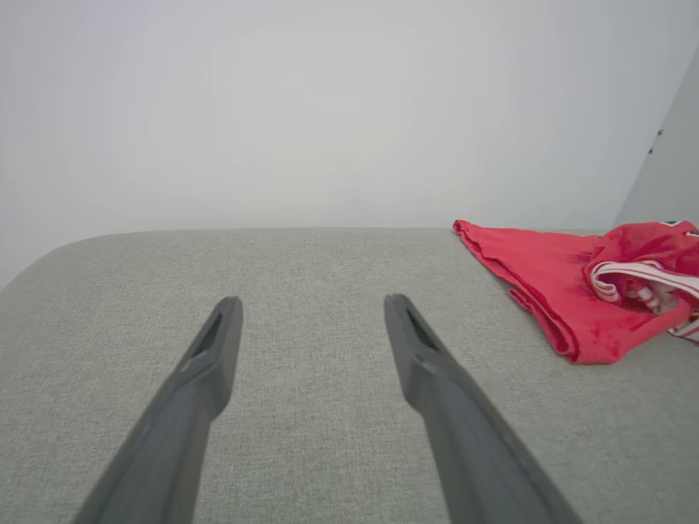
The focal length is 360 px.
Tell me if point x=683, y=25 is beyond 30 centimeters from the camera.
Yes
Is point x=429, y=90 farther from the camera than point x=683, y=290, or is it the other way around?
point x=429, y=90
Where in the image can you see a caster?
Caster not visible
